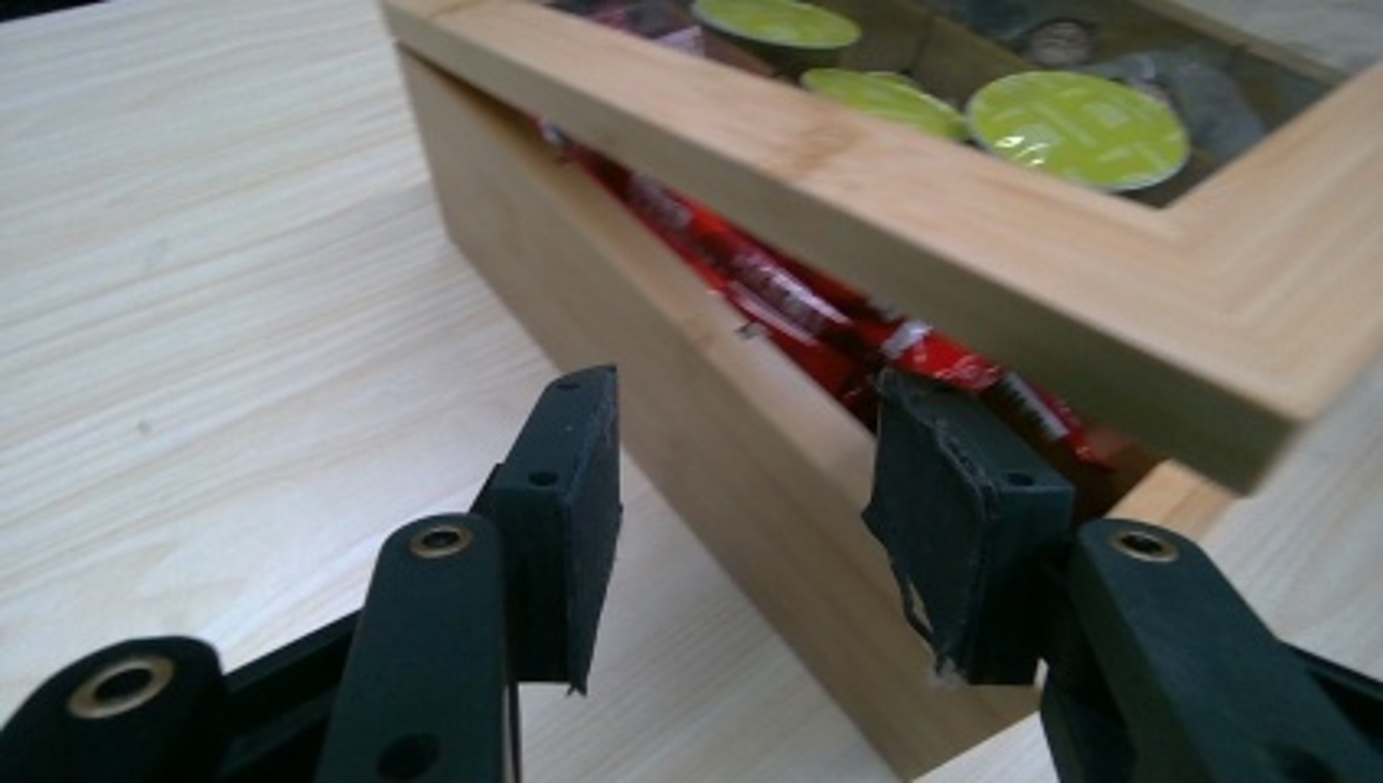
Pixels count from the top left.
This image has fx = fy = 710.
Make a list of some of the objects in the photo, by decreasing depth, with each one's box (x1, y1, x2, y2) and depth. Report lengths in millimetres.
red snack packet: [545, 127, 1106, 467]; 151 mm
wooden box: [385, 0, 1383, 776]; 84 mm

